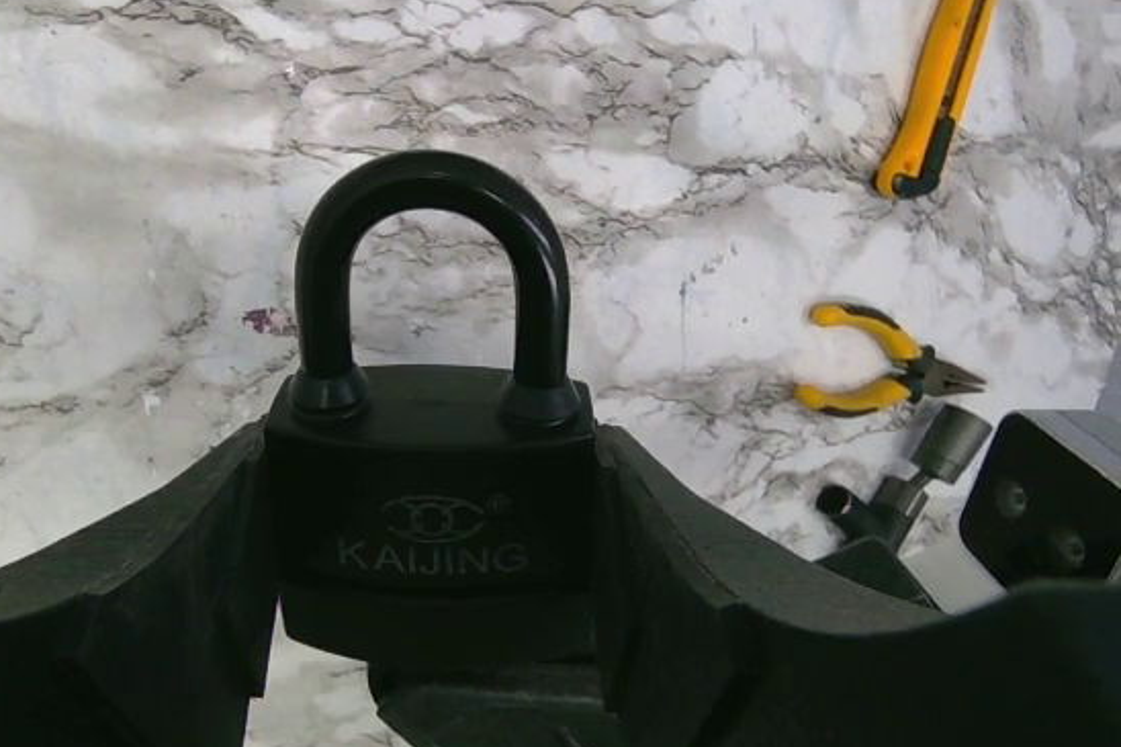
Tell me how wide the black padlock is. [centimeters] A rough figure will do. Number only.
Answer: 5
Which is farther from the spot the photo was taken from, the yellow utility knife at x=913, y=160 or the black padlock?
Answer: yellow utility knife
